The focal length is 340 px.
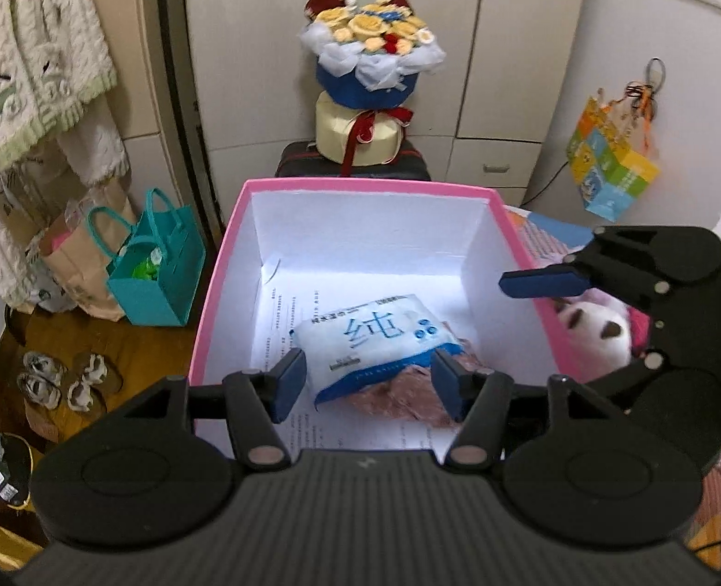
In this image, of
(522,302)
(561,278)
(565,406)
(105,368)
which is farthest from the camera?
(105,368)

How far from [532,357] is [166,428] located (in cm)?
21.6

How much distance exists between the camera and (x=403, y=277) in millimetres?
342

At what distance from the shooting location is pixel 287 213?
279 millimetres

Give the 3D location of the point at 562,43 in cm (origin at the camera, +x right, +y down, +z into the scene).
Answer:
(60.3, -73.1, 68.9)

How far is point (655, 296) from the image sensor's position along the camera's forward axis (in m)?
0.11

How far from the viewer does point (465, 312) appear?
32.1 cm

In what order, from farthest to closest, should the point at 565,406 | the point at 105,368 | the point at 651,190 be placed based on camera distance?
the point at 105,368 → the point at 651,190 → the point at 565,406

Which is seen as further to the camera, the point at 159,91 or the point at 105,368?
the point at 105,368

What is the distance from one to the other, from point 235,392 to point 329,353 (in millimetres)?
157

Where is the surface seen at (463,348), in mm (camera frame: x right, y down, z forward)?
(82, 45, 265)

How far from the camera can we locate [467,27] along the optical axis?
2.156 ft

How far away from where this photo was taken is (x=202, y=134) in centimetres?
78.3

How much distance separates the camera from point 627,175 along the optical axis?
1.845ft

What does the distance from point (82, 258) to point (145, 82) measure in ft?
1.70

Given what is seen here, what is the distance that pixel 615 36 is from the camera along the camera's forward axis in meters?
0.54

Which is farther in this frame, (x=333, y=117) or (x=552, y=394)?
(x=333, y=117)

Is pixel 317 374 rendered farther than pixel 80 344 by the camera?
No

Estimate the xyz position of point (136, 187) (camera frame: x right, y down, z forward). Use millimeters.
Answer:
(-766, -346, 957)

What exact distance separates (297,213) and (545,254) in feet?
1.05

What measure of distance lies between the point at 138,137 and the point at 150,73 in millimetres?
217

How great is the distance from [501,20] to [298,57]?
54.7 centimetres

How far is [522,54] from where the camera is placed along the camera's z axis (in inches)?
28.49
